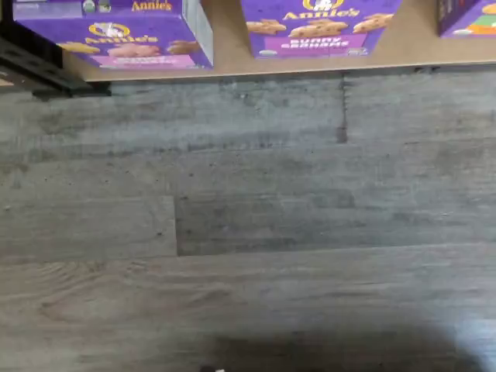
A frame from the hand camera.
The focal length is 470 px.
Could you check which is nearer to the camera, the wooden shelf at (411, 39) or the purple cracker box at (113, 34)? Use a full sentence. Measured from the camera, the closer of the wooden shelf at (411, 39) and the purple cracker box at (113, 34) is the purple cracker box.
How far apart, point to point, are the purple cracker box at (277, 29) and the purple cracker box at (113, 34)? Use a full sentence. A string stretched from the purple cracker box at (277, 29) to the purple cracker box at (113, 34) would measure 6.1 inches.
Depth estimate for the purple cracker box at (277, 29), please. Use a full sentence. The range from the camera to the purple cracker box at (277, 29) is 18.0 inches.
